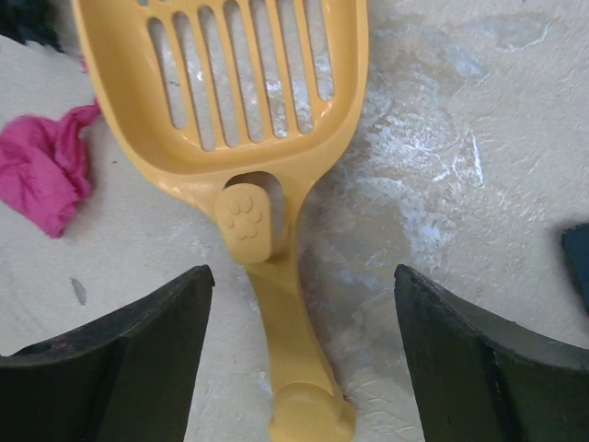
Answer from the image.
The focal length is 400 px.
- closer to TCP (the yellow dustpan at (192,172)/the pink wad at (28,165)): the yellow dustpan
